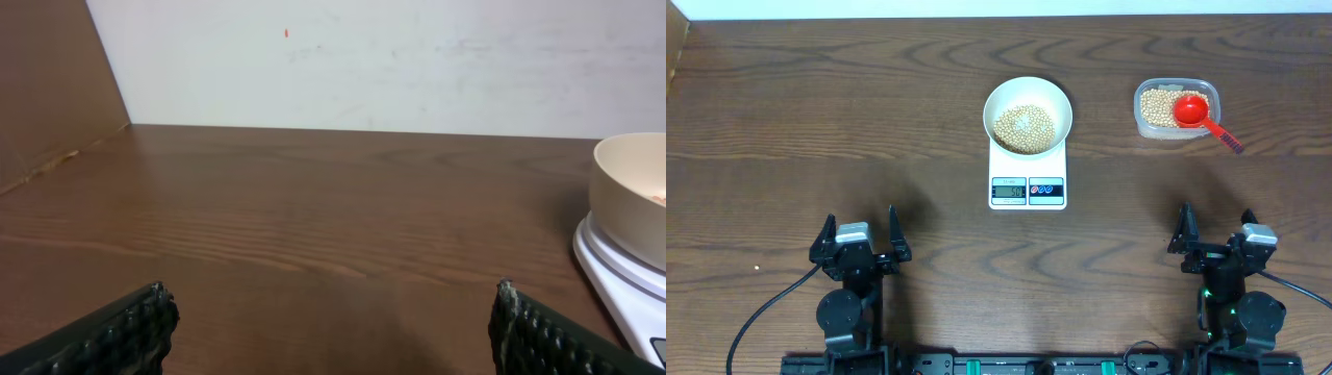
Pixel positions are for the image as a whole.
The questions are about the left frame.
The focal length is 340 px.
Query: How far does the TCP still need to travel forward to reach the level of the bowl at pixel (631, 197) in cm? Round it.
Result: 15
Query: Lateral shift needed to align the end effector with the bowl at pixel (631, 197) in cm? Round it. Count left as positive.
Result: -22
